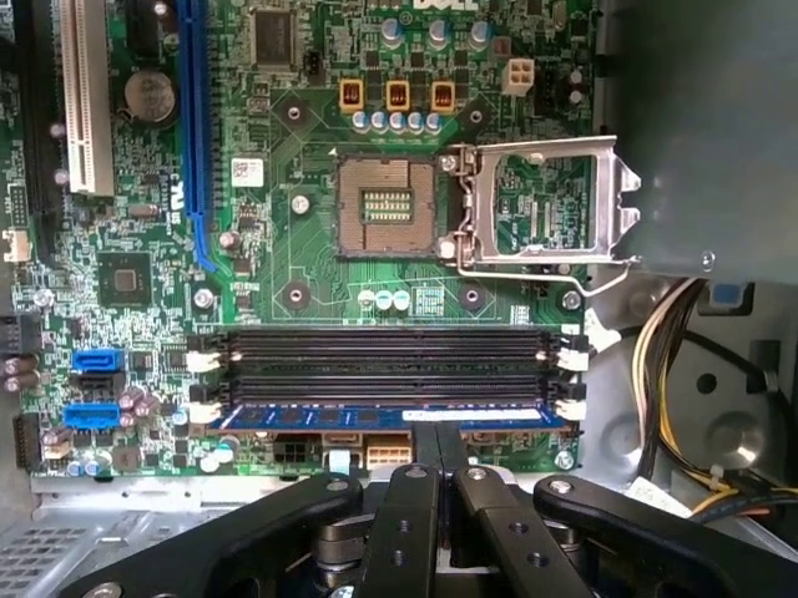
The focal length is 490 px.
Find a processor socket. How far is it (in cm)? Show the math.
Position in the image: (388, 206)
Edges: (386, 157), (386, 256)
Apparent size = 256 - 157 = 99 px
Real size ≈ 4.0 cm
Distance from the camera = focal length · real size / apparent size = 490 · 4.0 / 99 = 19.8 cm
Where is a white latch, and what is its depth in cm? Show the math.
Position in the image: (572, 406)
Edges: (555, 410), (586, 410)
Apparent size = 586 - 555 = 31 px
Real size ≈ 1.2 cm
Distance from the camera = focal length · real size / apparent size = 490 · 1.2 / 31 = 19.0 cm
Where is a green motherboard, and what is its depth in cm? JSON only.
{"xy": [288, 267], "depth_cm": 20.7}
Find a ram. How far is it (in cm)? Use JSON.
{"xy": [388, 415], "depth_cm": 19.9}
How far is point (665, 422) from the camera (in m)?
0.220
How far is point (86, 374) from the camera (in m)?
0.203
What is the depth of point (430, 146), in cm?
20.3
